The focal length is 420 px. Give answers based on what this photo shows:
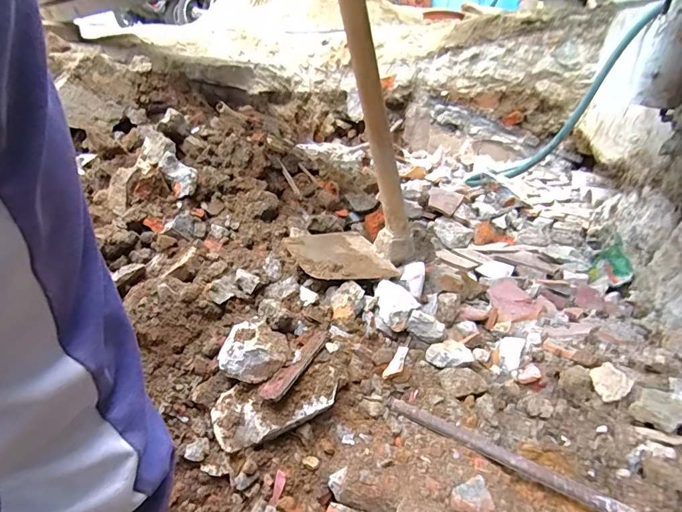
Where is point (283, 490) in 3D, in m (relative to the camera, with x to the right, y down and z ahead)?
(-0.065, 0.263, 0.467)

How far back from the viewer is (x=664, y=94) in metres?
0.652

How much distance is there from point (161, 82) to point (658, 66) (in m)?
1.040

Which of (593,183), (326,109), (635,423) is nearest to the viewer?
(635,423)

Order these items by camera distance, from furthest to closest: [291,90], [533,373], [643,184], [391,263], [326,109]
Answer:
[326,109] → [291,90] → [643,184] → [391,263] → [533,373]

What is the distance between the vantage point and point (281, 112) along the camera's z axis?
1.545 m

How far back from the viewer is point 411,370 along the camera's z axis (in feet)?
1.804

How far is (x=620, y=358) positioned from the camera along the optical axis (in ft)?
1.864

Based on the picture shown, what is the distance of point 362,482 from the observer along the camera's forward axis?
44.0 centimetres

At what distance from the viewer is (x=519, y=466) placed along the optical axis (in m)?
0.428

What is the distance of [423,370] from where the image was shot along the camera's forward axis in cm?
55.2

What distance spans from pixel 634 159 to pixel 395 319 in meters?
0.751

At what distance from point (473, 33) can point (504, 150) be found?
444 millimetres

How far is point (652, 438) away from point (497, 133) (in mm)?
1377

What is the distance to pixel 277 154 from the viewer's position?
95.6cm

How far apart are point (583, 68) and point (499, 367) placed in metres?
1.353

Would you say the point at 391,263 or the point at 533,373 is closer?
the point at 533,373

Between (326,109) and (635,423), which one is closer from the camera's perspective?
(635,423)

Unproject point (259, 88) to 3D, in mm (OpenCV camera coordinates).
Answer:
(-276, -567, 1412)

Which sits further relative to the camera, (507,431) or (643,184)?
(643,184)

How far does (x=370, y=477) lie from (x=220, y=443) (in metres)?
0.179

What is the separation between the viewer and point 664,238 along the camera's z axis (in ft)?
2.313

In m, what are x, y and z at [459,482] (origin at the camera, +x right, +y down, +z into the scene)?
(0.120, 0.230, 0.422)
